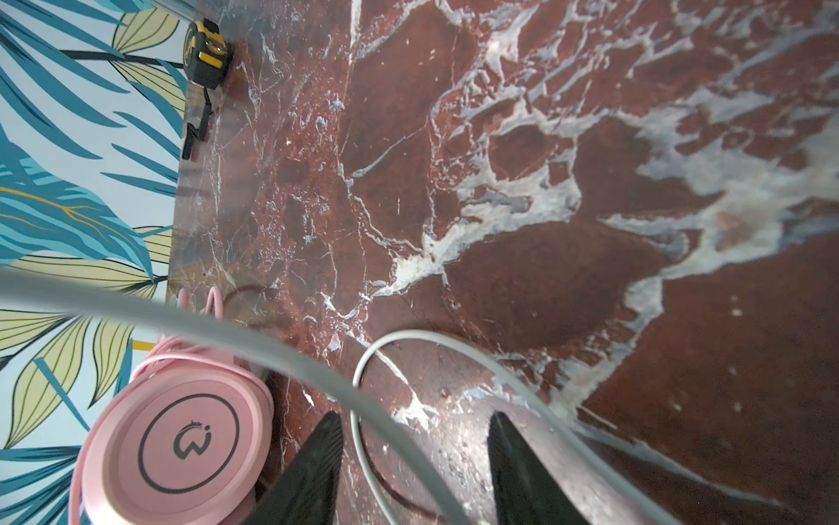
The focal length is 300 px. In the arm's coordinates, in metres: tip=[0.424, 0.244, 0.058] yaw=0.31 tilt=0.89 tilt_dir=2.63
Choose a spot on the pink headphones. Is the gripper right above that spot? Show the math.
Pink headphones: pixel (182, 445)
Going straight down, the gripper lands at: (471, 393)
Offset right in the image ≈ -0.175 m
Offset up in the image ≈ -0.048 m
Image right, in the arm's axes = (cos(yaw), sin(yaw)) = (cos(0.31), sin(0.31)) = (0.952, 0.305)
Image up, in the arm's axes = (-sin(yaw), cos(yaw)) = (-0.305, 0.952)
Move = offset right × image right + offset up × image up = -0.175 × (0.952, 0.305) + (-0.048) × (-0.305, 0.952) = (-0.152, -0.099) m
Target = tip + move = (0.424, 0.244) + (-0.152, -0.099) = (0.272, 0.145) m
Distance to move = √((-0.152)² + (-0.099)²) = 0.181 m
Lined up (within 0.02 m)? 0.181 ≥ 0.02, so no
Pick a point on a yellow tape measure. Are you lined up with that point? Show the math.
Yellow tape measure: pixel (204, 53)
Going straight down, the gripper lands at: (471, 393)
Offset right in the image ≈ -0.304 m
Offset up in the image ≈ 0.296 m
Image right, in the arm's axes = (cos(yaw), sin(yaw)) = (cos(0.31), sin(0.31)) = (0.952, 0.305)
Image up, in the arm's axes = (-sin(yaw), cos(yaw)) = (-0.305, 0.952)
Move = offset right × image right + offset up × image up = -0.304 × (0.952, 0.305) + 0.296 × (-0.305, 0.952) = (-0.380, 0.189) m
Target = tip + move = (0.424, 0.244) + (-0.380, 0.189) = (0.044, 0.433) m
Distance to move = √((-0.380)² + 0.189²) = 0.424 m
Lined up (within 0.02 m)? 0.424 ≥ 0.02, so no
